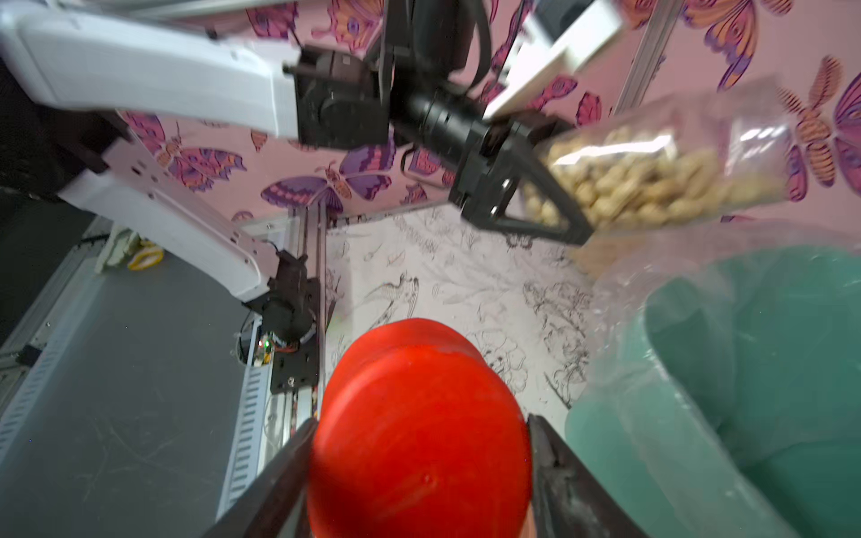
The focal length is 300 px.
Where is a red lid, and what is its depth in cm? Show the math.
Pixel: (423, 464)
Endpoints: (318, 428), (526, 428)
Span in pixels = 526 − 318 = 208 px
Real span ≈ 5.7 cm
Distance from the camera = focal length × real span / span in pixels = 300 × 5.7 / 208 = 8.2 cm
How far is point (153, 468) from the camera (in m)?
0.419
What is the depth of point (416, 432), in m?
0.079
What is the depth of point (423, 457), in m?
0.078
